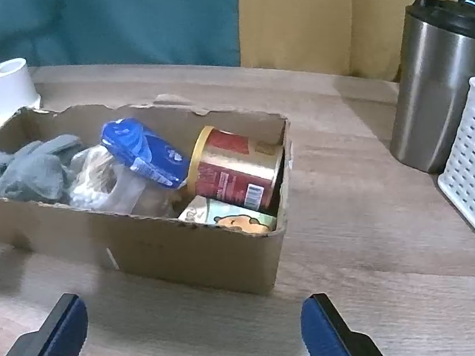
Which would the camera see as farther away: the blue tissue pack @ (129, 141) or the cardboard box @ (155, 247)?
the blue tissue pack
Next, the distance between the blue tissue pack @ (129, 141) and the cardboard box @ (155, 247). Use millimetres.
84 mm
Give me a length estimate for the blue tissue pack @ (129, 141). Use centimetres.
7.4 cm
